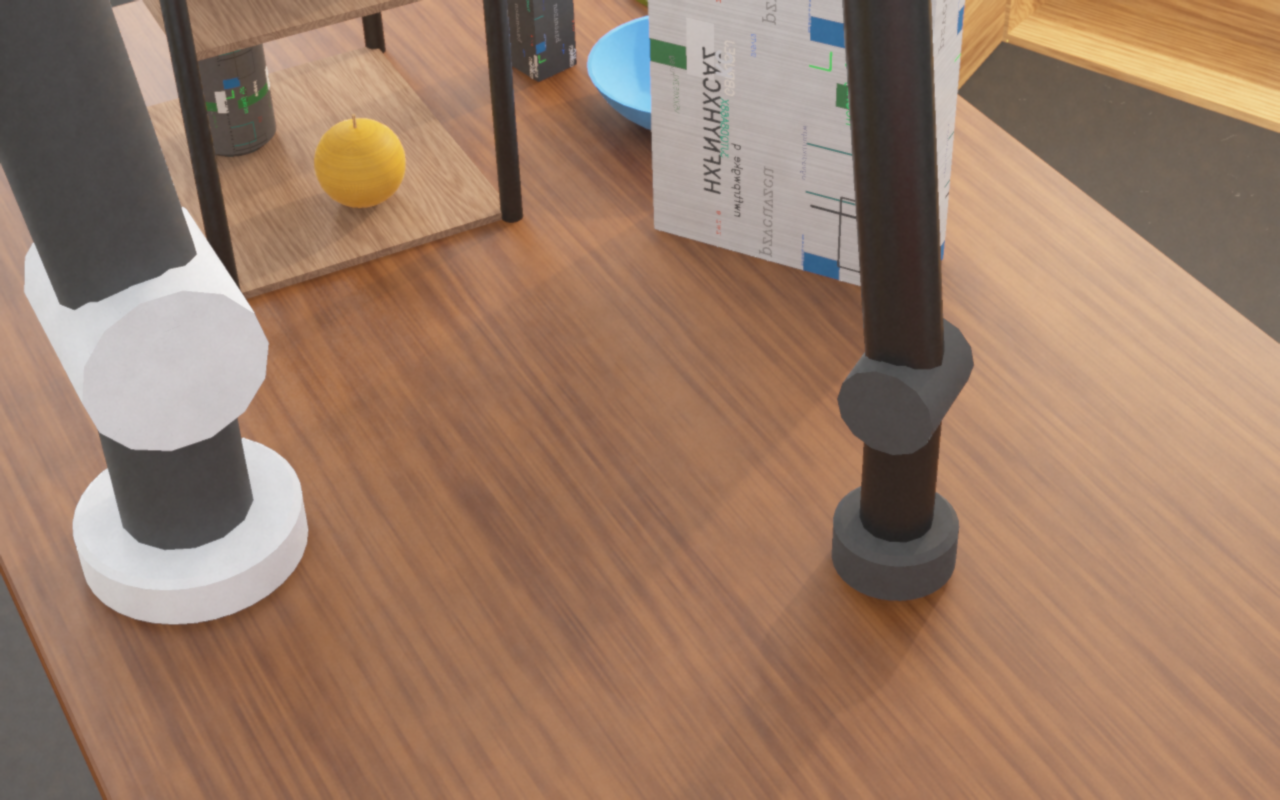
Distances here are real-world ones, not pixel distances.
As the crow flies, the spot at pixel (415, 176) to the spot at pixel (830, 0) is thirty-seven centimetres.
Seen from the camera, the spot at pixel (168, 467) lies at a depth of one hundred thirteen centimetres.
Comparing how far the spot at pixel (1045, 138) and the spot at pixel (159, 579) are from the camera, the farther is the spot at pixel (1045, 138).
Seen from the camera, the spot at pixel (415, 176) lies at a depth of one hundred fifty-one centimetres.
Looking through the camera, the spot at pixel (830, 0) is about one hundred twenty-eight centimetres away.
